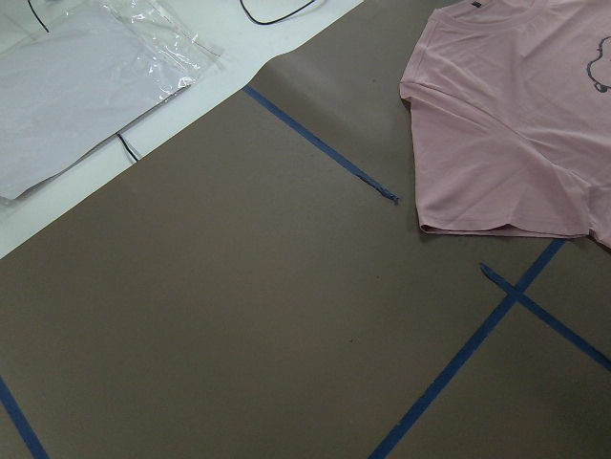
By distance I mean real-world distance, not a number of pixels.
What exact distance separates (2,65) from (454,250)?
80.3cm

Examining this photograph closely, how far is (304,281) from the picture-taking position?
441 millimetres

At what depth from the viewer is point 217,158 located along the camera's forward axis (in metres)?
0.519

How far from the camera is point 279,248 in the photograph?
46.0 cm

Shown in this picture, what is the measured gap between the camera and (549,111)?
52.8 cm

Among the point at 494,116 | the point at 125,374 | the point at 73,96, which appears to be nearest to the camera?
the point at 125,374

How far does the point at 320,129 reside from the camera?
0.531m

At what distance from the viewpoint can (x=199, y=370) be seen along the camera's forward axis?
405 millimetres

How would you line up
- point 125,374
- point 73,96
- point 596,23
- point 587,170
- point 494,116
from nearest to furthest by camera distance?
point 125,374 → point 587,170 → point 494,116 → point 596,23 → point 73,96

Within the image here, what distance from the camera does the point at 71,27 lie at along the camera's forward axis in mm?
799

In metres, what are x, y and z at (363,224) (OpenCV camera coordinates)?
(0.060, -0.008, 0.468)

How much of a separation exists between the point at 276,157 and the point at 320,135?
0.196 ft

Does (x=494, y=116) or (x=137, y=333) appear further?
(x=494, y=116)

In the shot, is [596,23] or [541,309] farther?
[596,23]

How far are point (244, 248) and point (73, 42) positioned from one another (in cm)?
58.7

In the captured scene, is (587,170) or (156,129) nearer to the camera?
(587,170)

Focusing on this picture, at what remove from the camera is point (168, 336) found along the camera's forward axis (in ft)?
1.383

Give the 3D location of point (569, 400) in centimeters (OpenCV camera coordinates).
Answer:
(22.5, 14.4, 37.8)

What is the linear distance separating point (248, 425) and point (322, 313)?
4.63 inches

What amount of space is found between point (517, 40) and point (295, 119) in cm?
31.9

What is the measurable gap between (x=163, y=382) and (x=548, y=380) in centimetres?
34.0

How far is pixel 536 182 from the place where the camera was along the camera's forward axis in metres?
0.480

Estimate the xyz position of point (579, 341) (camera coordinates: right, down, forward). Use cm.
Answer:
(24.7, 9.9, 40.0)
